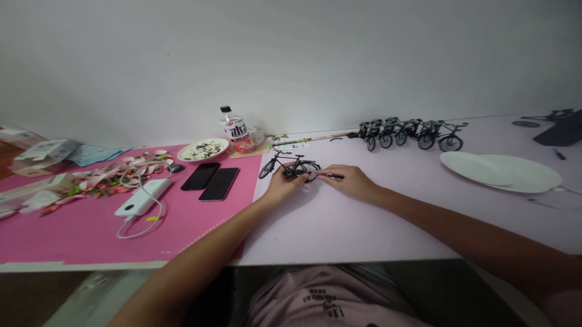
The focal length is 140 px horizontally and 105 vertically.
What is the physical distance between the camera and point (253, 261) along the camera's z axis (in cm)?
26.9

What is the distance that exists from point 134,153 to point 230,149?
1.763ft

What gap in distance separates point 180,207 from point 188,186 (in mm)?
94

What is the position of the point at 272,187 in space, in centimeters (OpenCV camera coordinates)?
(-4.0, 7.0, 32.5)

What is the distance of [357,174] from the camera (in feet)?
1.02

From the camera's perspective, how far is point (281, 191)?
311 millimetres

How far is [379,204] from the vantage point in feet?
0.98

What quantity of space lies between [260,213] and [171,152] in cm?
67.5

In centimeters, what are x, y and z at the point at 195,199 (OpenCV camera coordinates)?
(-27.7, 13.9, 42.0)

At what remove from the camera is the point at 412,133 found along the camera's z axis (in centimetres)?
53.3

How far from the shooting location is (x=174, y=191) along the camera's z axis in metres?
0.46

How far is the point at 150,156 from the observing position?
2.254ft

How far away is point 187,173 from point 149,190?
0.445 feet

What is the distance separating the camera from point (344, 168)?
326 mm

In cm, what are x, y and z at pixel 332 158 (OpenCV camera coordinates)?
(14.9, -2.6, 50.2)

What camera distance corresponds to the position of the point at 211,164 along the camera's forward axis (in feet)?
1.76
